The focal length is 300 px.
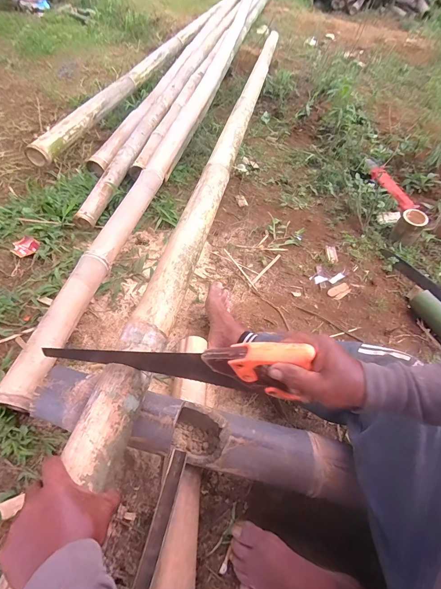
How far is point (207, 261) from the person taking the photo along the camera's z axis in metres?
1.024

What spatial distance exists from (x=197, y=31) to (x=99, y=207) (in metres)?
2.032

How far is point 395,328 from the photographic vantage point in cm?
84.9

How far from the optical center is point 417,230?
3.452 ft

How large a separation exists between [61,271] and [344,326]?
875mm

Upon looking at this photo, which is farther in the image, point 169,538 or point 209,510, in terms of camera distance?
point 209,510

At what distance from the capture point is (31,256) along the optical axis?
3.241 feet

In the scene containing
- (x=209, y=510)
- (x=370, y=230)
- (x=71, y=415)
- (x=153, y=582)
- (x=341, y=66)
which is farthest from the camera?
(x=341, y=66)

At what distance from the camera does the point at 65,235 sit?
1078mm

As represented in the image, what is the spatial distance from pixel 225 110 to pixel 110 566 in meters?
2.151

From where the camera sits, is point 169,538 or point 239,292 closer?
point 169,538

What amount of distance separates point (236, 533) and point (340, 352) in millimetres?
389

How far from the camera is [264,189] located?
4.473 feet

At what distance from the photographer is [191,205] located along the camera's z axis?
0.756 m

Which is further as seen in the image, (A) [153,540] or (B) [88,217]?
(B) [88,217]

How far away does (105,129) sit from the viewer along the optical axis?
172.6 cm

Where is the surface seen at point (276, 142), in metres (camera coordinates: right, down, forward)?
(0.310, -0.845, 1.652)

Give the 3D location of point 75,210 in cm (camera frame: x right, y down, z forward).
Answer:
(-54.9, -31.6, 114.4)

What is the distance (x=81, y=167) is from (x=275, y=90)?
49.88 inches

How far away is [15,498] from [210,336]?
1.575ft

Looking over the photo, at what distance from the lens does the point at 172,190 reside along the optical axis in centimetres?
128.5

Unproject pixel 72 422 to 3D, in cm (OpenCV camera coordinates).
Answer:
(-24.8, 21.4, 51.2)

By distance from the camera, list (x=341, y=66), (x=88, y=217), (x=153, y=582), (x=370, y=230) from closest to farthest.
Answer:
(x=153, y=582)
(x=88, y=217)
(x=370, y=230)
(x=341, y=66)
